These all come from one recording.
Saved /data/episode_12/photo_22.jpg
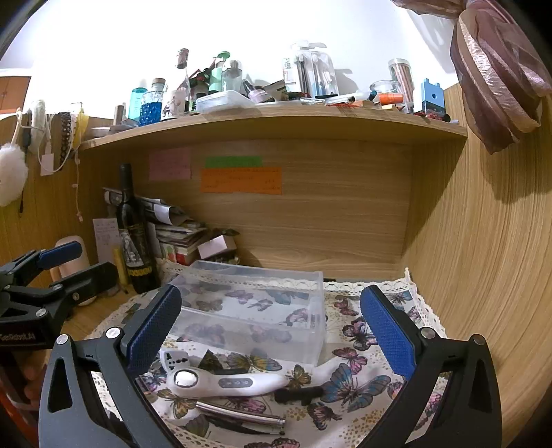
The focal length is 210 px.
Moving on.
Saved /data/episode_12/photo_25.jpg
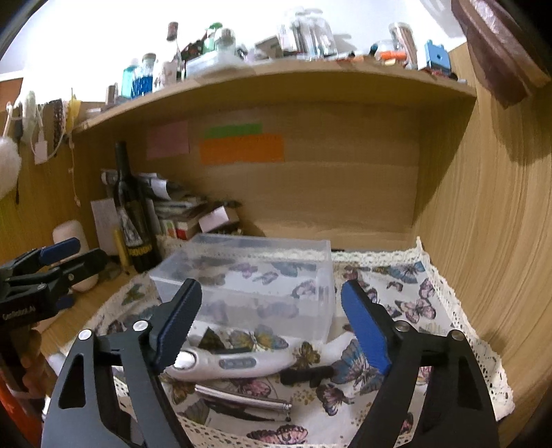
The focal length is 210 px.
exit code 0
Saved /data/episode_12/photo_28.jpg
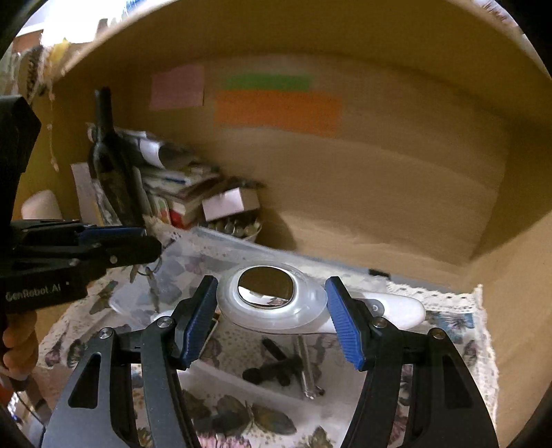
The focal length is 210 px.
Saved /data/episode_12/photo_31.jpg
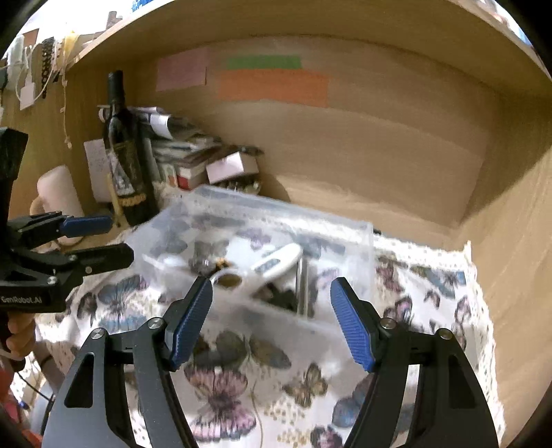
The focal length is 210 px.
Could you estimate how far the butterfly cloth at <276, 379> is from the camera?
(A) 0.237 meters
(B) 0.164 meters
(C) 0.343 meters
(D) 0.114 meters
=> (B) 0.164 meters
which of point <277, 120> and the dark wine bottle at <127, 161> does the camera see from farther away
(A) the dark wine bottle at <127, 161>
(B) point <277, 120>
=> (B) point <277, 120>
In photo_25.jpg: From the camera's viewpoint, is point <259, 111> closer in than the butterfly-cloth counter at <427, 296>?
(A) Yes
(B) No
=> (B) No
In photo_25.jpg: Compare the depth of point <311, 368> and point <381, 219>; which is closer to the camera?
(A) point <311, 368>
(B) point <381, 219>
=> (A) point <311, 368>
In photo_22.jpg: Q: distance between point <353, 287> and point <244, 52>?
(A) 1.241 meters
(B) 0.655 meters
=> (B) 0.655 meters
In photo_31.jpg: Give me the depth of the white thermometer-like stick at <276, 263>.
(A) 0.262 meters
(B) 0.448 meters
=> (A) 0.262 meters
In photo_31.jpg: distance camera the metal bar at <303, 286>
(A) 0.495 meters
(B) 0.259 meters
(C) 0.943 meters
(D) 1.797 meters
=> (B) 0.259 meters
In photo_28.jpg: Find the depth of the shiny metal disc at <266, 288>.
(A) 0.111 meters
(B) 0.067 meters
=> (A) 0.111 meters
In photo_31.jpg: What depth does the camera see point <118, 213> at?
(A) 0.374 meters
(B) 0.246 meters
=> (A) 0.374 meters
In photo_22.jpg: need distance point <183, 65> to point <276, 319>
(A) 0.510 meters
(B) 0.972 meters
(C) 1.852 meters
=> (A) 0.510 meters
